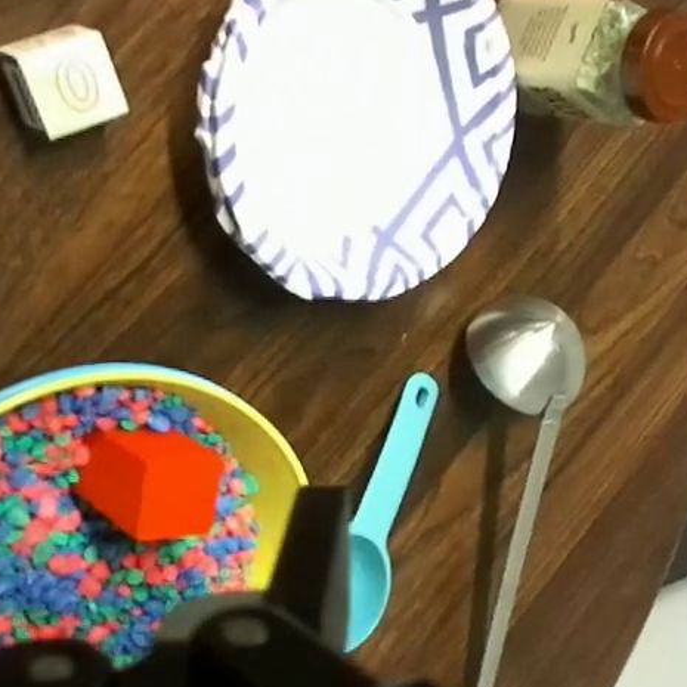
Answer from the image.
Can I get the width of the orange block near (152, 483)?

3.8 cm.

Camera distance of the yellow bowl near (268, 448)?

41.9 cm.

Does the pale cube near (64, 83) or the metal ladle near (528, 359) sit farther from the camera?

The metal ladle.

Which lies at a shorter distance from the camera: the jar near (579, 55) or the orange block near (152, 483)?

The orange block.

